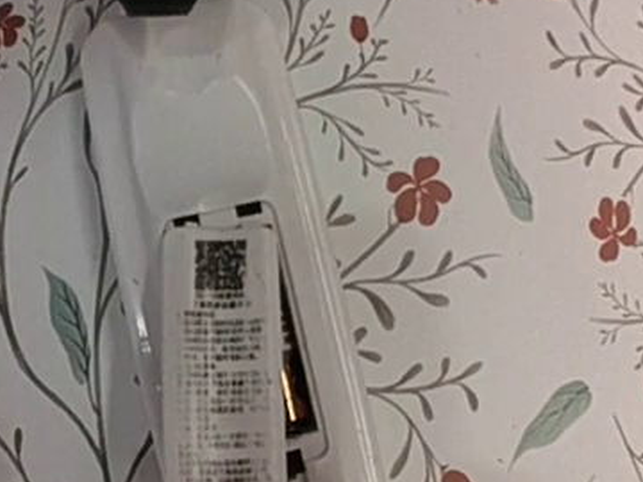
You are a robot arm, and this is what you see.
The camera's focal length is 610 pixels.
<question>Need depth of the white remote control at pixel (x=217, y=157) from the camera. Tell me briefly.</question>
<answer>About 12.8 cm.</answer>
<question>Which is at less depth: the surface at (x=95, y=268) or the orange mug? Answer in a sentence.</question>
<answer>I can't find the orange mug in this picture.</answer>
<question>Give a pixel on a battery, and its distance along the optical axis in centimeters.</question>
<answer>(x=299, y=375), 12.7 cm</answer>
